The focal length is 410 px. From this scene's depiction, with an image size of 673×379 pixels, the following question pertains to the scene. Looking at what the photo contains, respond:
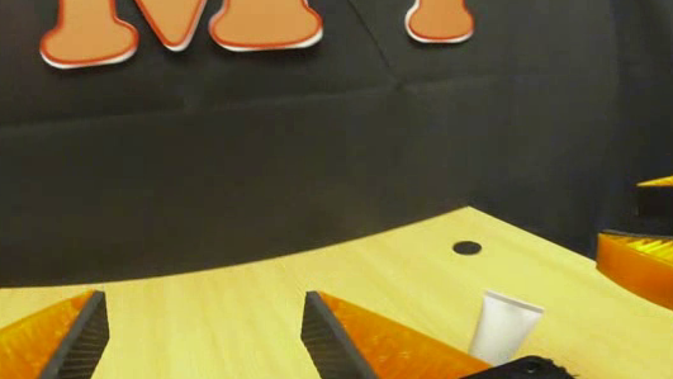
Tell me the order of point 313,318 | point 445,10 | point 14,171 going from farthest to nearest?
point 445,10 → point 14,171 → point 313,318

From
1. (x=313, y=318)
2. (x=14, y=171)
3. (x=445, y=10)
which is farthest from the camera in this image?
(x=445, y=10)

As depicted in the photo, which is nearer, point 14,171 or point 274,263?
point 14,171

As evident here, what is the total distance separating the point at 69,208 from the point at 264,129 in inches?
11.79

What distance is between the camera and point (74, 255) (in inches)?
19.39

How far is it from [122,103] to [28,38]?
0.16 meters

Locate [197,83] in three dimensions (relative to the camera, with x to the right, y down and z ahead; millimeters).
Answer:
(-174, -154, 475)

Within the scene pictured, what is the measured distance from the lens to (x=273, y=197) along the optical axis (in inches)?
23.36

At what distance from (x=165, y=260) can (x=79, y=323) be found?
1.596 feet

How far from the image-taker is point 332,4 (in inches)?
20.72

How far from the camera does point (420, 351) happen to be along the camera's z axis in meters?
0.12

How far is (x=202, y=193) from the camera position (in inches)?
21.20

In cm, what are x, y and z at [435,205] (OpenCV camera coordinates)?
(18.3, 3.7, 73.3)

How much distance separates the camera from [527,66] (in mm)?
710

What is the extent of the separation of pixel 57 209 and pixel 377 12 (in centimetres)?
56.4

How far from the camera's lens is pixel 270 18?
481 mm

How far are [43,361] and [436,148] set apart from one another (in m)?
0.67

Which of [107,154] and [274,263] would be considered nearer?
[107,154]

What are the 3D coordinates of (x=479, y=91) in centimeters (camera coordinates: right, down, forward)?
(26.8, -18.2, 68.5)

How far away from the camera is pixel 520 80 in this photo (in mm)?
713

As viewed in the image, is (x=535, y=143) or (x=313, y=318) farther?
(x=535, y=143)

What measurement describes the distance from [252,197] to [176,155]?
5.26 inches

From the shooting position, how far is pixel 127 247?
0.52 meters
